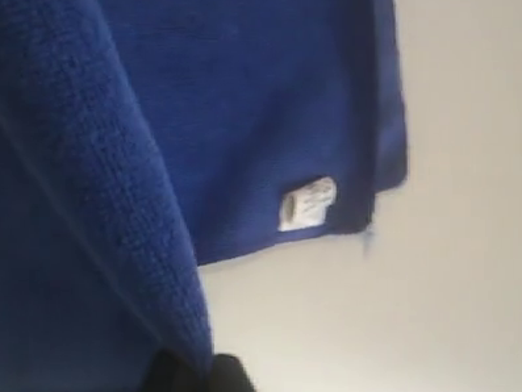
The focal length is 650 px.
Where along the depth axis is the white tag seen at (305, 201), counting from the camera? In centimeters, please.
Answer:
27.8cm
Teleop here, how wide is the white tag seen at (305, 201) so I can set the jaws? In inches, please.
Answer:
0.7in
